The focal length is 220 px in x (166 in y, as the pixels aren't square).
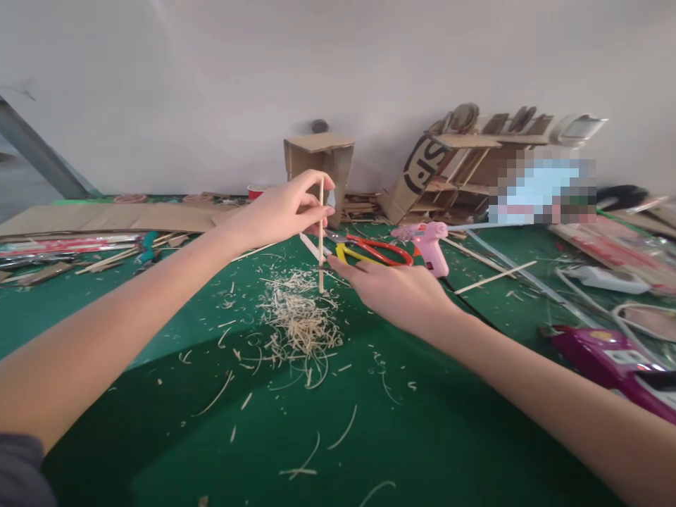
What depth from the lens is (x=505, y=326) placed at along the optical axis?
1.004 ft

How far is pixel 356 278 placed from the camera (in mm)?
247

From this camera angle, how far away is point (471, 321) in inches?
8.85

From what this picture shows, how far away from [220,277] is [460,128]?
0.47 metres

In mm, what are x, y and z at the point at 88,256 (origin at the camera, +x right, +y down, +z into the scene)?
(-410, 8, 300)

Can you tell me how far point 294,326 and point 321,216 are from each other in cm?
16.8

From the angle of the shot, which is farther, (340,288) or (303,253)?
(303,253)

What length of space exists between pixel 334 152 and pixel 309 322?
328mm

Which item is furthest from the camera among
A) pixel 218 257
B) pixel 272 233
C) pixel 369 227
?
pixel 369 227

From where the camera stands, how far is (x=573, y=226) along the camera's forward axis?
52.9cm

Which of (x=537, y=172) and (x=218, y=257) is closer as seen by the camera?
(x=218, y=257)

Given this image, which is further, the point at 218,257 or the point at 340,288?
the point at 340,288

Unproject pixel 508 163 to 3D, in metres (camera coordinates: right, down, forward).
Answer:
(0.354, -0.256, 0.542)

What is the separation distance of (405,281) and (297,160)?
288 millimetres

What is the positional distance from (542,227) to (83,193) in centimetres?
107.6

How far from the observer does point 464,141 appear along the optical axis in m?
0.36

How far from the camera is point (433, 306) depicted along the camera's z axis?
22.3cm

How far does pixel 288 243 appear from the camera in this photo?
39.4 centimetres

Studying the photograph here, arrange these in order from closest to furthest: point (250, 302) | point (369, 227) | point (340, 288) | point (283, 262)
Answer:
point (250, 302) → point (340, 288) → point (283, 262) → point (369, 227)

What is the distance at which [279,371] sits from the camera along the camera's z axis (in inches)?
8.33

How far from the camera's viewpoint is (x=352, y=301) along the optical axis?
0.30 meters

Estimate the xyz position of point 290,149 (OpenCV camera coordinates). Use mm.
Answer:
(-74, -208, 326)

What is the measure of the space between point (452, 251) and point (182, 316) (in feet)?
1.46
